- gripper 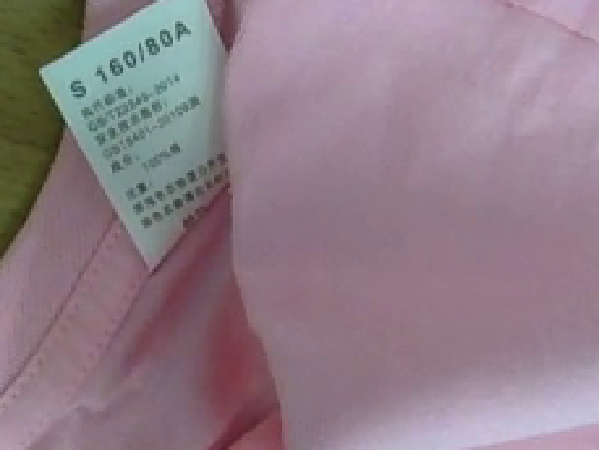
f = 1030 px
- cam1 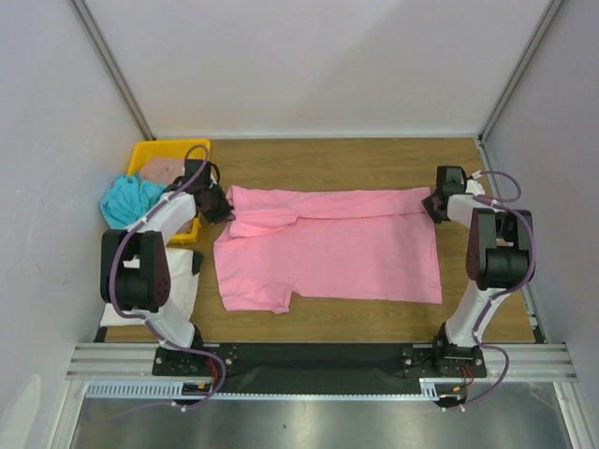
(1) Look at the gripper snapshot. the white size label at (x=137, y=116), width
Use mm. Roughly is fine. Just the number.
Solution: 26
